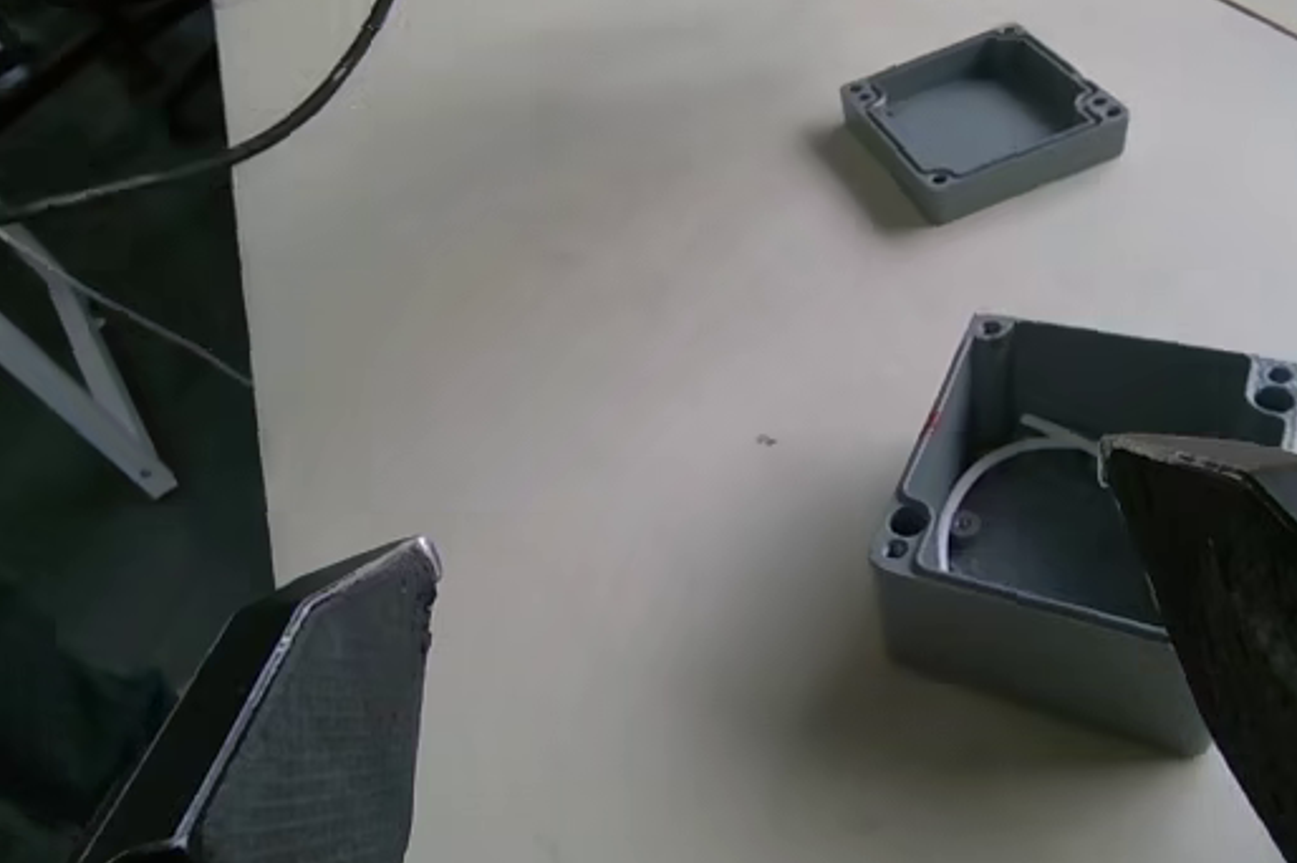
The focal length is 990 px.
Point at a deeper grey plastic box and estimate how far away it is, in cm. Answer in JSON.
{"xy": [1043, 616], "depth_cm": 18.5}
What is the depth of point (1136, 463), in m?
0.101
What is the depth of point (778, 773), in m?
0.216
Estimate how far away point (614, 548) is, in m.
0.267
